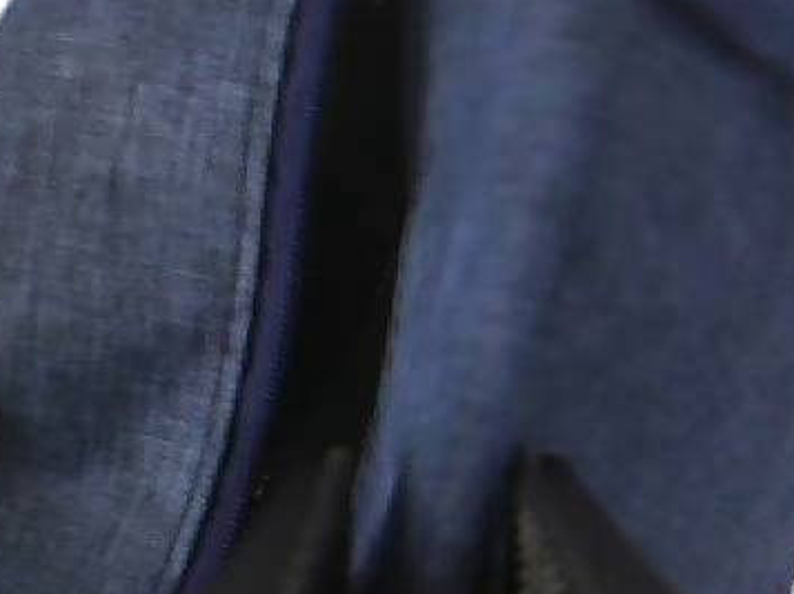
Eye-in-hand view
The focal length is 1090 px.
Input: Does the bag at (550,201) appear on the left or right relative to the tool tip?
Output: right
